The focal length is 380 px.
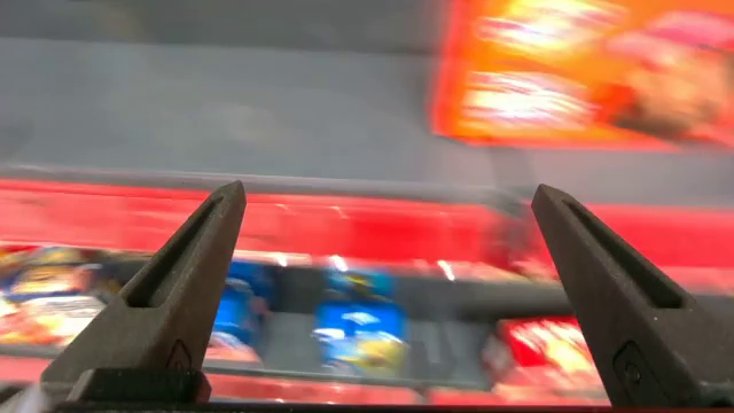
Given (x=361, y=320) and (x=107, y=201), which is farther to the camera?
(x=361, y=320)

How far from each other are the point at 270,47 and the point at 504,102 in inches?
7.32

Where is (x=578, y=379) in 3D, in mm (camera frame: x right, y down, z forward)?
(265, 215, 459)

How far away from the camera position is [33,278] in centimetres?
46.1

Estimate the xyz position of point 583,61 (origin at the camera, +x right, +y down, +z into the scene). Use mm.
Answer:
(107, -70, 182)

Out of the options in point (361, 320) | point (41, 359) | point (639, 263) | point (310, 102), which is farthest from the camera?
point (41, 359)

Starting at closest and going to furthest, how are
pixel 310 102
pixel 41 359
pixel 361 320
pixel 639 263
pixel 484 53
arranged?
1. pixel 639 263
2. pixel 484 53
3. pixel 310 102
4. pixel 361 320
5. pixel 41 359

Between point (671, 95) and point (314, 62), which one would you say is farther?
point (314, 62)

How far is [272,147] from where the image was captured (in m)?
0.222

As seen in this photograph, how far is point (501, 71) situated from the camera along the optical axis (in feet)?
0.614

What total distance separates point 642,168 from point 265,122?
8.70 inches

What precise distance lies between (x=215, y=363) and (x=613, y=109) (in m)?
0.567

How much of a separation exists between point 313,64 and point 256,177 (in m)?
0.113

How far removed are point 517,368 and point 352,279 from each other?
24.8 cm

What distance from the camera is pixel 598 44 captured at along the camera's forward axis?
176mm

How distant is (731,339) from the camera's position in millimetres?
68

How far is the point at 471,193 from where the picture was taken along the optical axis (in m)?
0.198

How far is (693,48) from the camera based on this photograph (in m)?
0.176

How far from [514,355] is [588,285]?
16.08 inches

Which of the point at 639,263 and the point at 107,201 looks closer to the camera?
the point at 639,263

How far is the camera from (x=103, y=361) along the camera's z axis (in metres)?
0.064

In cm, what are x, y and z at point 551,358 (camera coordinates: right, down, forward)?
(22.1, 18.2, 44.0)

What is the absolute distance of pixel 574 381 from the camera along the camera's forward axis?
1.514 feet
